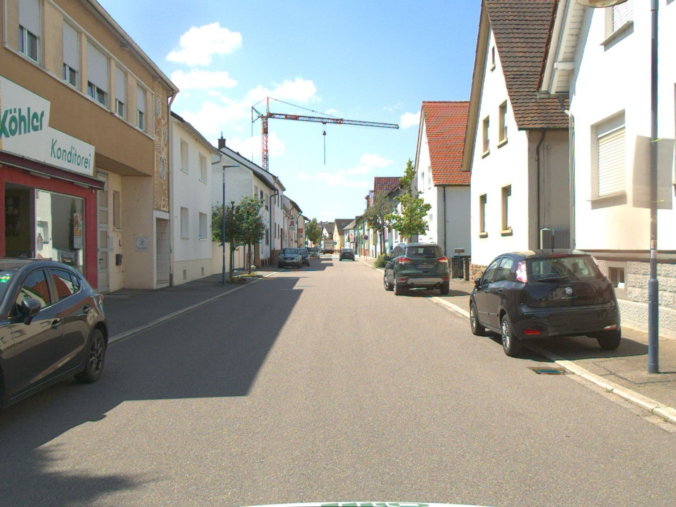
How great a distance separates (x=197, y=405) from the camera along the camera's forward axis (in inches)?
269

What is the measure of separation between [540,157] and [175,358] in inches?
513

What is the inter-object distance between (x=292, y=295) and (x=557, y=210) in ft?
29.4

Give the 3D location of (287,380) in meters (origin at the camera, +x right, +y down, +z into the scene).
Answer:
(-0.59, 1.42, 8.00)

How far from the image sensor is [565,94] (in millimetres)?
15906

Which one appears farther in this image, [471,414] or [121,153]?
[121,153]

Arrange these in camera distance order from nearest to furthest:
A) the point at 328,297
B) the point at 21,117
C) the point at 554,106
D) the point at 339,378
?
the point at 339,378 < the point at 21,117 < the point at 554,106 < the point at 328,297

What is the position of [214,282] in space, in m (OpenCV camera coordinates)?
(-5.59, 1.23, 30.93)

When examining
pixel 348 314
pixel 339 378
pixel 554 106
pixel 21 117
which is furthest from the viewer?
pixel 554 106

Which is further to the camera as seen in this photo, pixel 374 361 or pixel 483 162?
pixel 483 162

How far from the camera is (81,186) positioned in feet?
56.7

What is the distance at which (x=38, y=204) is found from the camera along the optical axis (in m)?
18.0

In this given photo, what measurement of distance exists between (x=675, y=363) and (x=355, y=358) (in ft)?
13.7

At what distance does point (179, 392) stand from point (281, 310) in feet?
31.9

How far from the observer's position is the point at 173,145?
27541 millimetres

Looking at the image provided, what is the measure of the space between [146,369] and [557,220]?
13801mm

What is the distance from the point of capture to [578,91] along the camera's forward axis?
1501 cm

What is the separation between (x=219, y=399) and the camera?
7077 mm

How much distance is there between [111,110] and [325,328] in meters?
10.8

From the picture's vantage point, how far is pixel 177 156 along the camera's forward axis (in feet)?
92.3

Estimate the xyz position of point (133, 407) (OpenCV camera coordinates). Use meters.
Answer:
(-2.05, 1.48, 6.87)

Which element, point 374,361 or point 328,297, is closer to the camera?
point 374,361

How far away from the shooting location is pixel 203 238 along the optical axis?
3545 centimetres
